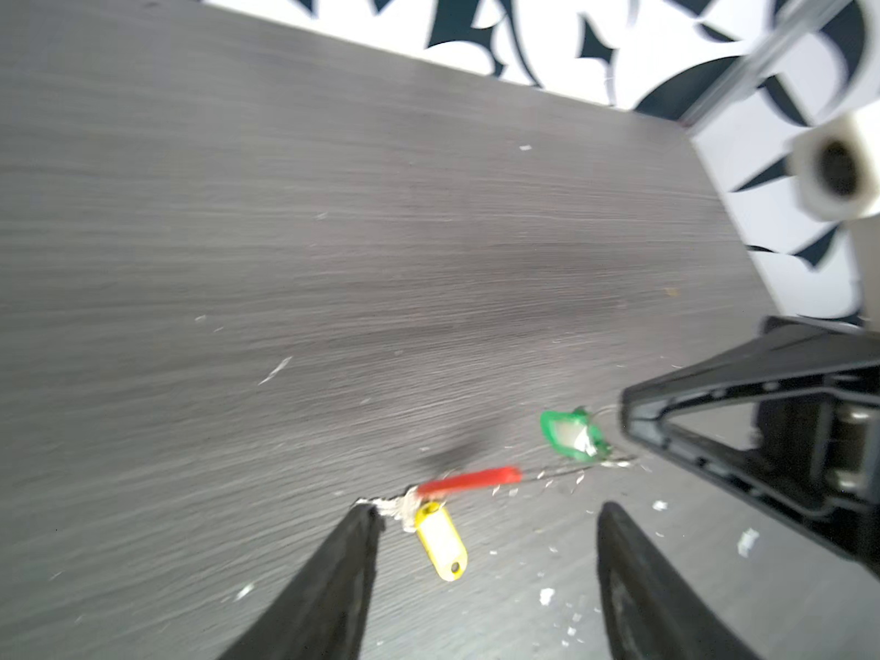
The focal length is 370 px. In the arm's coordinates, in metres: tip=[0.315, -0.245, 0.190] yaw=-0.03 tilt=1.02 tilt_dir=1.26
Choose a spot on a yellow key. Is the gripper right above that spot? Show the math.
Yellow key: at (441, 539)
Going straight down, the gripper lands at: (368, 529)
Offset right in the picture ≈ 0.042 m
Offset up in the picture ≈ -0.006 m
Picture right, in the arm's axes = (cos(yaw), sin(yaw)) = (cos(-0.03), sin(-0.03)) = (1.000, -0.030)
Picture up, in the arm's axes = (-sin(yaw), cos(yaw)) = (0.030, 1.000)
Move = offset right * picture right + offset up * picture up = 0.042 * (1.000, -0.030) + (-0.006) * (0.030, 1.000) = (0.042, -0.007) m
Target = tip + move = (0.315, -0.245) + (0.042, -0.007) = (0.357, -0.252) m
Distance to move = sqrt(0.042^2 + (-0.007)^2) = 0.043 m
Lined up (within 0.02 m)? 0.043 >= 0.02, so no
